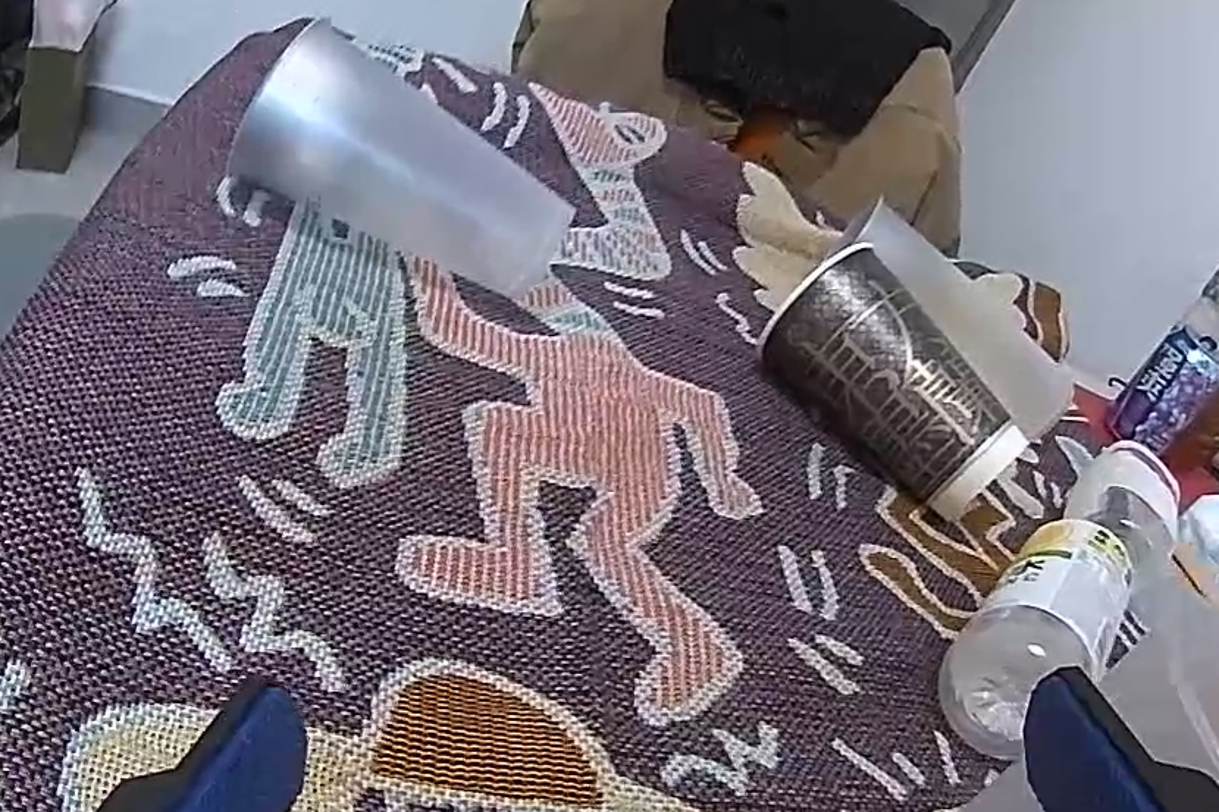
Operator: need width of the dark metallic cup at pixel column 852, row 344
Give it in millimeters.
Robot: 75 millimeters.
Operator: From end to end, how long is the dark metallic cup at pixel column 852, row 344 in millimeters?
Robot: 138 millimeters.
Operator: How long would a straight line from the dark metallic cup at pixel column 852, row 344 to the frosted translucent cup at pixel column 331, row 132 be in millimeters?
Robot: 270 millimeters.
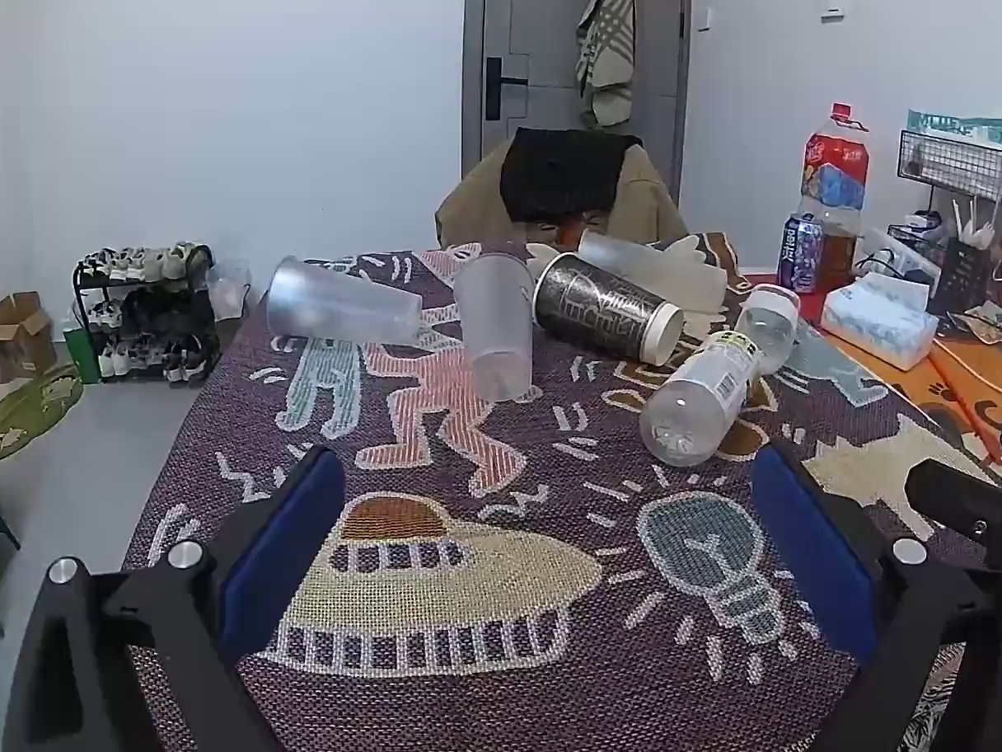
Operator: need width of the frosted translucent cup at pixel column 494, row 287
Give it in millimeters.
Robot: 64 millimeters.
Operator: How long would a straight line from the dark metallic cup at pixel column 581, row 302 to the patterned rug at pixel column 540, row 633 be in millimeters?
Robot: 325 millimeters.
